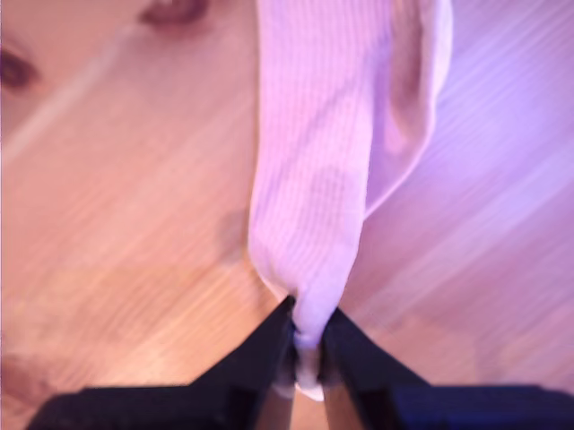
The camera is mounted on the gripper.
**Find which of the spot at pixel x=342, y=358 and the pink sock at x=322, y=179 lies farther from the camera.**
The pink sock at x=322, y=179

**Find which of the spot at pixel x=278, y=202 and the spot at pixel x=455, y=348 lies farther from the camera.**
The spot at pixel x=455, y=348

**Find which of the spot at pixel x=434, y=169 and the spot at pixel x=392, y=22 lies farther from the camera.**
The spot at pixel x=434, y=169

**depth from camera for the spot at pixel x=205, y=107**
Around 15.7 centimeters

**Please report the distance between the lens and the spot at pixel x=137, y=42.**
Around 15.3 centimeters

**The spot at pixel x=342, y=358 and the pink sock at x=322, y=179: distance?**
Around 7.0 centimeters

